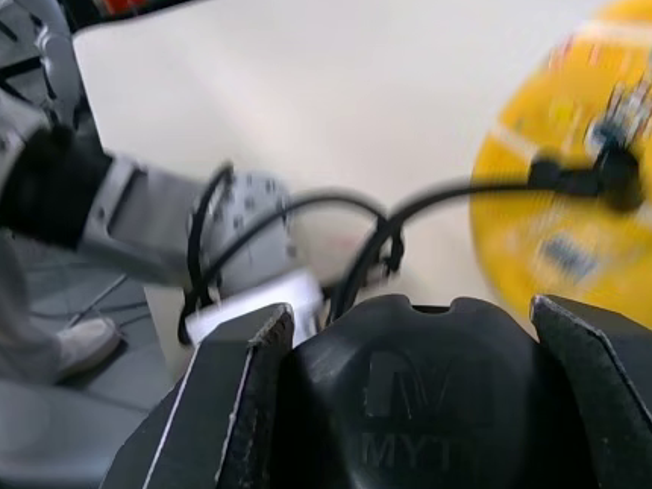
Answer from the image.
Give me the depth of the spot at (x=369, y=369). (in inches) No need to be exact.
3 inches
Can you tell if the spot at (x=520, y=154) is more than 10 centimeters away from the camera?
Yep
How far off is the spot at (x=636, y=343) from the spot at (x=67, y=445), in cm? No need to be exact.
44 centimeters
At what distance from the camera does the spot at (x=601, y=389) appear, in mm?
71 millimeters
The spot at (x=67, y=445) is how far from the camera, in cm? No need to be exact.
42 centimeters
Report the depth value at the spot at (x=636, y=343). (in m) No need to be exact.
0.07 meters
